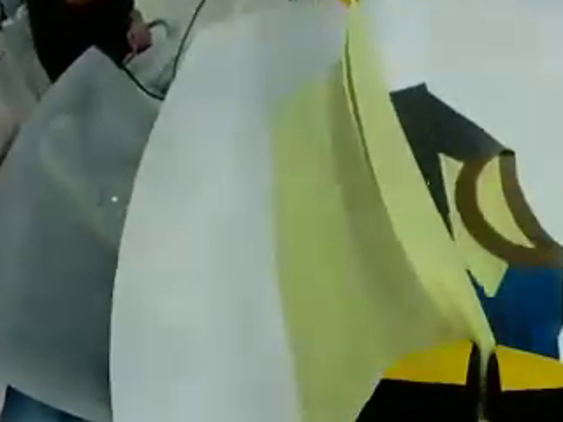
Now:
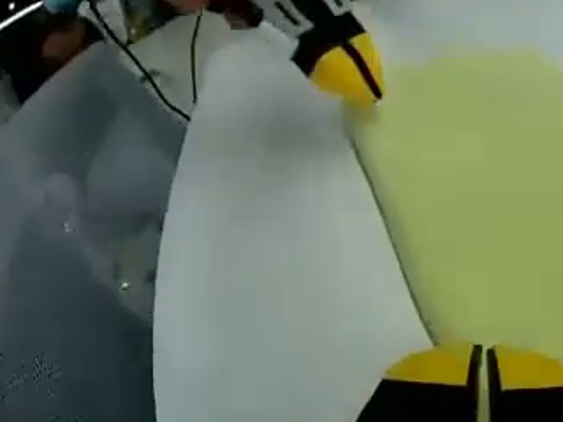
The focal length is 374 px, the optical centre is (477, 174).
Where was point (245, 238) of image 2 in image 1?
[173, 215]
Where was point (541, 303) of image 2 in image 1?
[300, 301]
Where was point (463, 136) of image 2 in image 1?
[316, 166]
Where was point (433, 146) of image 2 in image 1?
[294, 172]
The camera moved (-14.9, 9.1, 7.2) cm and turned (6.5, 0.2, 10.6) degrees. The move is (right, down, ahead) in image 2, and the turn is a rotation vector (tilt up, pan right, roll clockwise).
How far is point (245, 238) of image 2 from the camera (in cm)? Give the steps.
Same point in image 1: (173, 215)
Lens distortion: too large to triangulate
Estimated depth ≈ 20.9 cm
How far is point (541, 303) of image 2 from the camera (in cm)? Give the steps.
Same point in image 1: (300, 301)
Lens distortion: too large to triangulate
Estimated depth ≈ 17.3 cm
